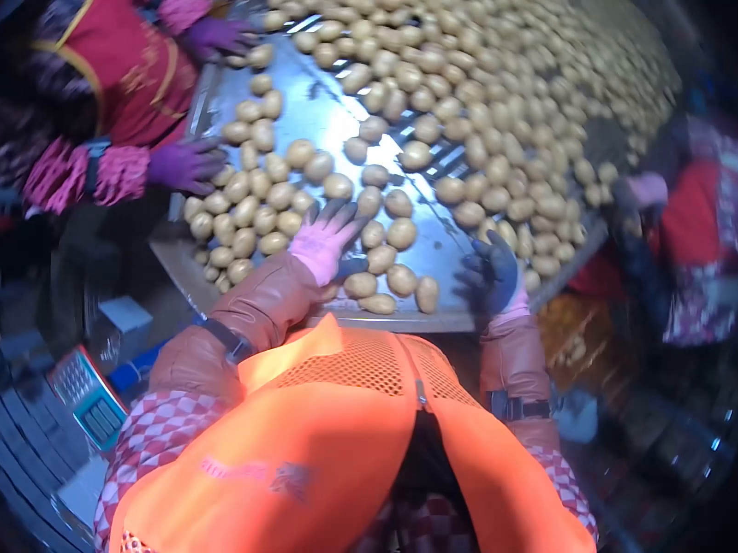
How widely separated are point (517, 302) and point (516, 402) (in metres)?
0.150

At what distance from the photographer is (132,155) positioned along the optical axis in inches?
13.16

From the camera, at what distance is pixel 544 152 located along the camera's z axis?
479 mm

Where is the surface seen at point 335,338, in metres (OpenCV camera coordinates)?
(-0.040, 0.074, 0.331)

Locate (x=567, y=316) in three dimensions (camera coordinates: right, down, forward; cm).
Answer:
(73.3, 15.2, 84.8)

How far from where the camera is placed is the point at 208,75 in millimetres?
429

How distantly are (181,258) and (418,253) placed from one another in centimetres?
65.8

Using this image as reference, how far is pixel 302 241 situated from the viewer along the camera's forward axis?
0.461m

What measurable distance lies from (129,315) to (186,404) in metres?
1.473

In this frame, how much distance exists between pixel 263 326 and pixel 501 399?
1.124 feet

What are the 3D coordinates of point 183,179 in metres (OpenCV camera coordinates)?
(-0.345, -0.183, 0.427)

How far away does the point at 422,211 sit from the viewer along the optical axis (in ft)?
1.766

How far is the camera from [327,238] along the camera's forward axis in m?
0.472

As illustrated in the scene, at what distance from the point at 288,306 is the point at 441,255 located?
1.062ft

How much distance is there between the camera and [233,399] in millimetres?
258

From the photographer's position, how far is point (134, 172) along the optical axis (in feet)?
1.146

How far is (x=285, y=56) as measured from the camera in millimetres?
467

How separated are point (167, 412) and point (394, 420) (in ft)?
0.646
